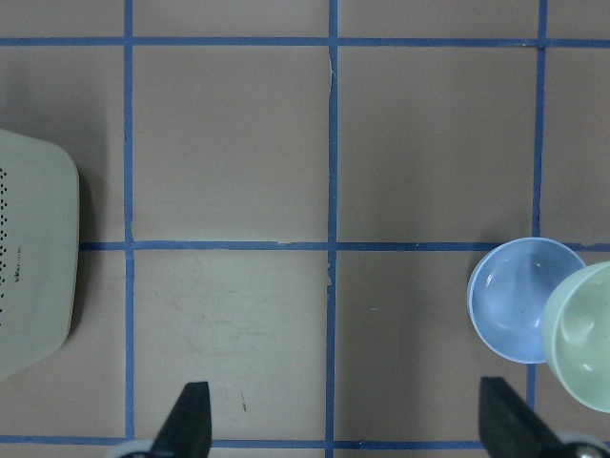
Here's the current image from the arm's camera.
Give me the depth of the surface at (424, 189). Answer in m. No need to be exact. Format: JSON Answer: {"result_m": 0.51}
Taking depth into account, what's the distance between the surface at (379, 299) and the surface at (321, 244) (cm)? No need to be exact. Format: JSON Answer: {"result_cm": 9}
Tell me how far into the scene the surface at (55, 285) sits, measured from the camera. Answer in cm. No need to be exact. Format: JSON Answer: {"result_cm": 45}
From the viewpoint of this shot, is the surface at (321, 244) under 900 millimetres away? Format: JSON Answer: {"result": true}
